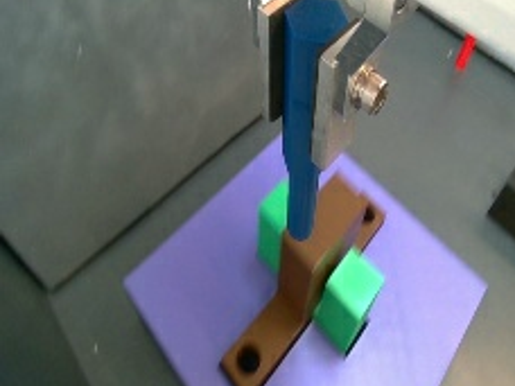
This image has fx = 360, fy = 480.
Ignore everything else; how wide is the green block near <351, 292>? Use cm. Format: JSON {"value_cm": 3.2}
Let me know the depth of the green block near <351, 292>. Use cm. Format: JSON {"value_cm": 24.9}
